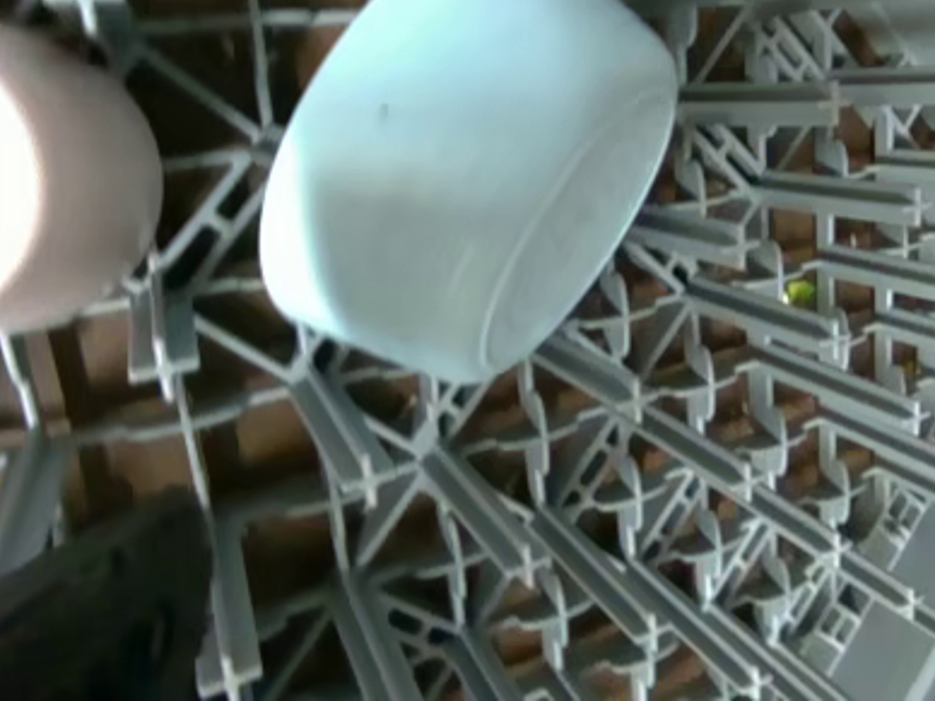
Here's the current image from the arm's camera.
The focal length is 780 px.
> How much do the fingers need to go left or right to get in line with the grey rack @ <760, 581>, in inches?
3.3 in right, roughly.
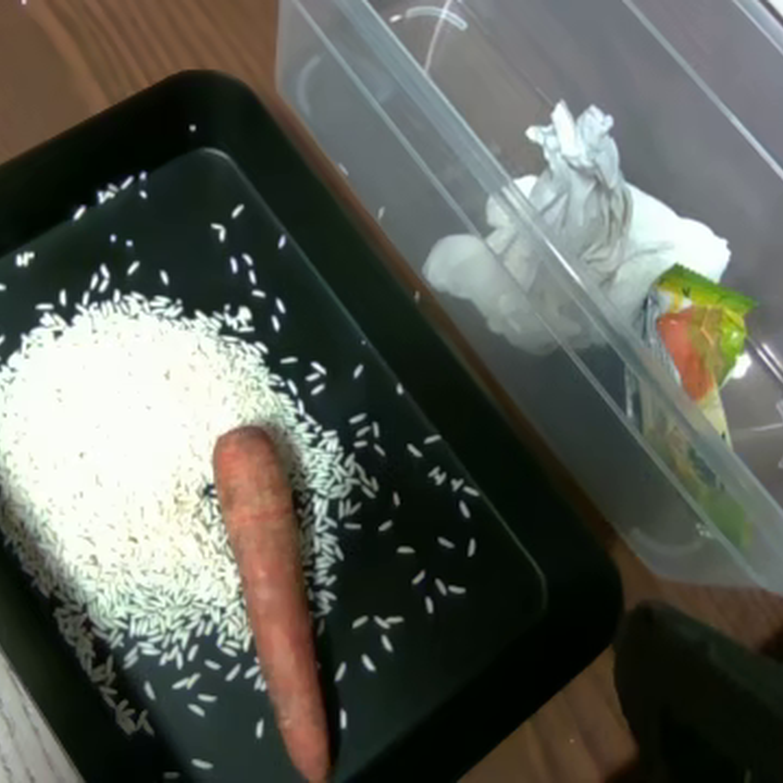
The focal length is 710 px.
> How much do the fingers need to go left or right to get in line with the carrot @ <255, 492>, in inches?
0.6 in left, roughly.
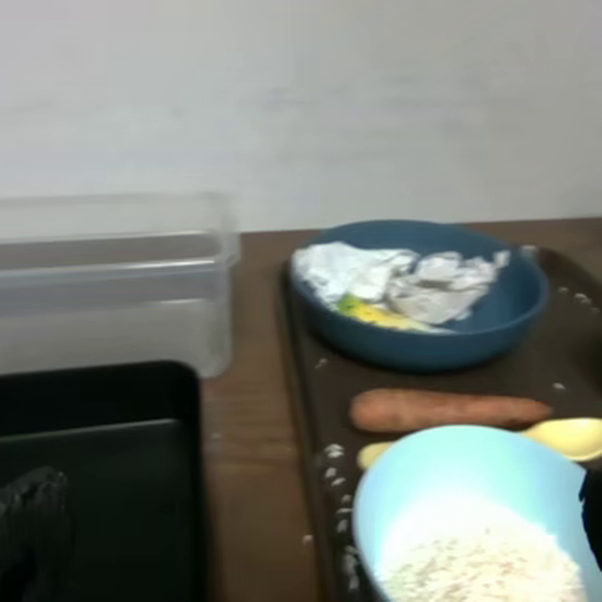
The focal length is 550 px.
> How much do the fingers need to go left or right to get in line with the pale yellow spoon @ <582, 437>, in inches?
6.2 in right, roughly.
